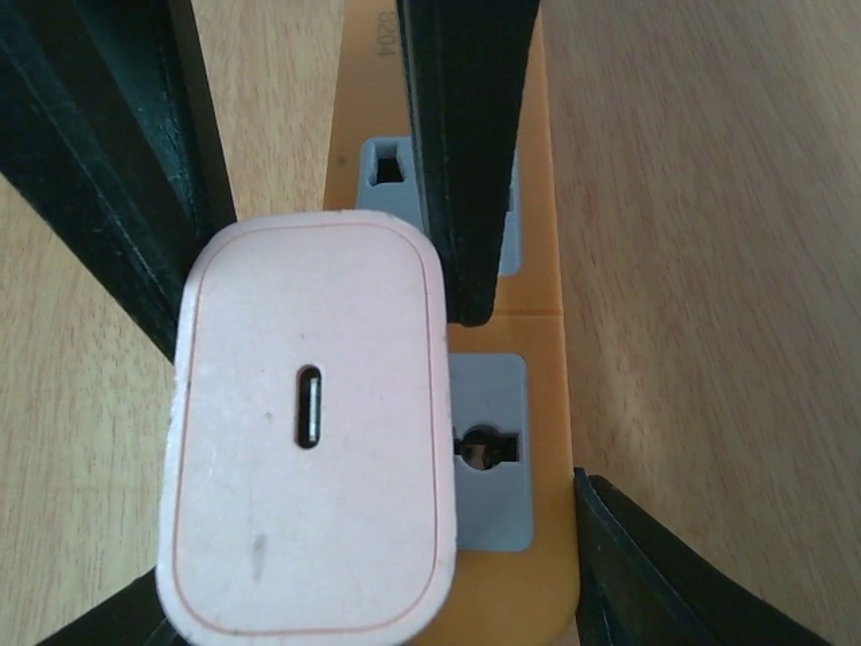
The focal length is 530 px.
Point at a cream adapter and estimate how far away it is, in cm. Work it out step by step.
Location: (306, 525)
Edges: (170, 428), (451, 428)
Size in pixels = 451 - 170 = 281 px
Actual size ~ 2.7 cm
Distance = focal length * actual size / size in pixels = 530 * 2.7 / 281 = 5.1 cm
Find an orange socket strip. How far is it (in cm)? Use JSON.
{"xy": [515, 598], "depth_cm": 8.0}
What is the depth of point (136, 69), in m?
0.06
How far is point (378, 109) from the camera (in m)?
0.12
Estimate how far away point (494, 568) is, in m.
0.08
